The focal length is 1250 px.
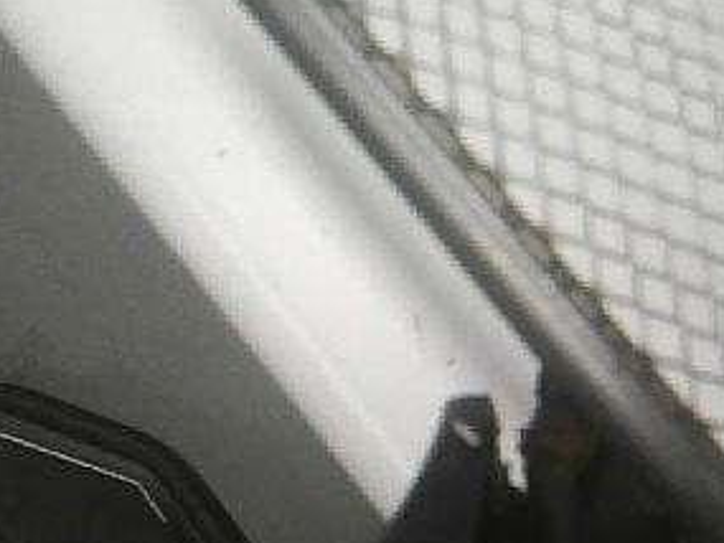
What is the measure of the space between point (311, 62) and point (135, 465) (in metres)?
0.804

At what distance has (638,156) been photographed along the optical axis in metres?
0.187

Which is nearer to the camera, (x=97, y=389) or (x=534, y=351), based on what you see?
(x=534, y=351)

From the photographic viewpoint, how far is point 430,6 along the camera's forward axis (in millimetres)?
193

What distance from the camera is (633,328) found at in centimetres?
18.4

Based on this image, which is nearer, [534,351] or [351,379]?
[534,351]

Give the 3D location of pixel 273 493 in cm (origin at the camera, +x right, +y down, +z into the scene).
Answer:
(-6.2, 15.8, 93.5)

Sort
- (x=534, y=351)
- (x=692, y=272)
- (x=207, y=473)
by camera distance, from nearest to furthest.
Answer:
1. (x=534, y=351)
2. (x=692, y=272)
3. (x=207, y=473)

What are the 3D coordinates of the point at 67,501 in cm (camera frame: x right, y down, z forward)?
(-18.5, 14.4, 84.4)

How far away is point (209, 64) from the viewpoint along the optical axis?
7.74 inches

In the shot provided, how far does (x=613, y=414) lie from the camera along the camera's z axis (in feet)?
0.363

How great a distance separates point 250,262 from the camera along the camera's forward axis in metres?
0.193

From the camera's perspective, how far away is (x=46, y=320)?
975 millimetres

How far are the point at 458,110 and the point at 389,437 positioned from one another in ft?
0.164

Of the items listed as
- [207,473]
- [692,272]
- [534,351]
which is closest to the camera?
[534,351]

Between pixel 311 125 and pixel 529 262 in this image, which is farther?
pixel 311 125

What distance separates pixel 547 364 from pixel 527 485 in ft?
0.066

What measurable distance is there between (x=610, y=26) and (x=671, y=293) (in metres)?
0.042

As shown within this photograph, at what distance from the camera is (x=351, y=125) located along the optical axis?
12.5 cm

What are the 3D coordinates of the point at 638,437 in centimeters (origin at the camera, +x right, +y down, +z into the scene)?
(2.4, 1.4, 10.9)

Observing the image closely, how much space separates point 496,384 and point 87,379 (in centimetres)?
81.2

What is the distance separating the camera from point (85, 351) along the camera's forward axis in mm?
968

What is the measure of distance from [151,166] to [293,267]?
28 mm
